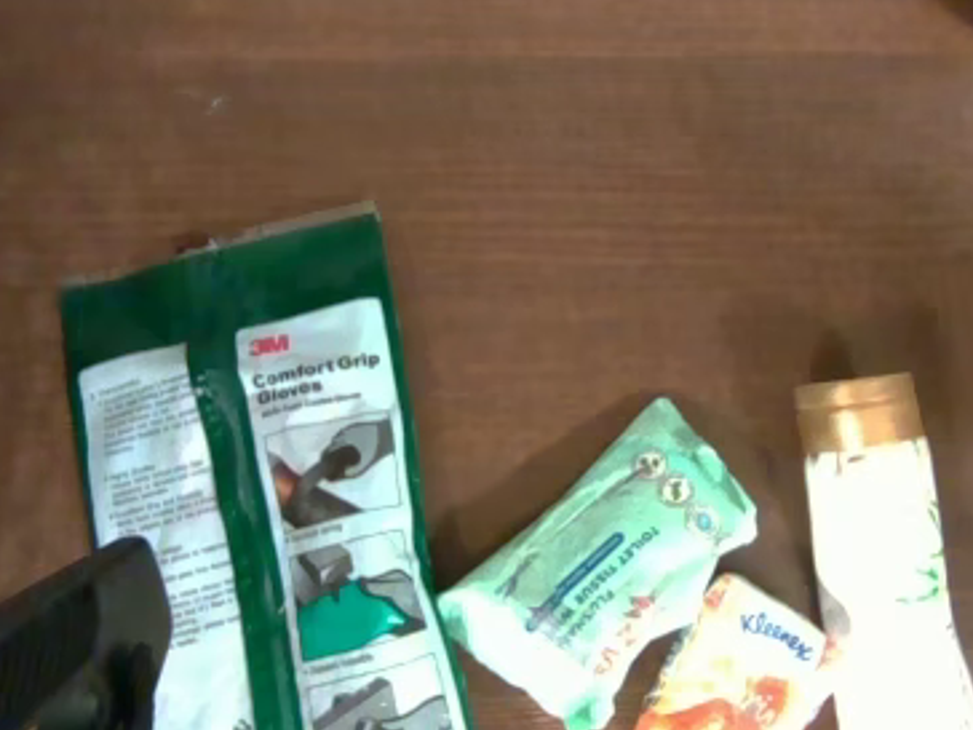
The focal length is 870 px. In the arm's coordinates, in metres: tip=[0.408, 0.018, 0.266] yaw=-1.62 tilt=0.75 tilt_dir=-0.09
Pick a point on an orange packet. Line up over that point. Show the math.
Orange packet: at (741, 688)
Spot straight below the gripper: (566, 549)
Gap right in the picture ≈ 0.068 m
Gap up in the picture ≈ -0.050 m
Picture right, in the arm's axes = (cos(yaw), sin(yaw)) = (cos(-1.62), sin(-1.62)) = (-0.049, -0.999)
Picture up, in the arm's axes = (-sin(yaw), cos(yaw)) = (0.999, -0.049)
Move = gap right × picture right + gap up × picture up = 0.068 × (-0.049, -0.999) + (-0.050) × (0.999, -0.049) = (-0.053, -0.065) m
New position = tip + move = (0.408, 0.018) + (-0.053, -0.065) = (0.355, -0.047) m
Length of the move = √((-0.053)² + (-0.065)²) = 0.084 m
Lined up before moving (within 0.02 m)? 0.084 ≥ 0.02, so no
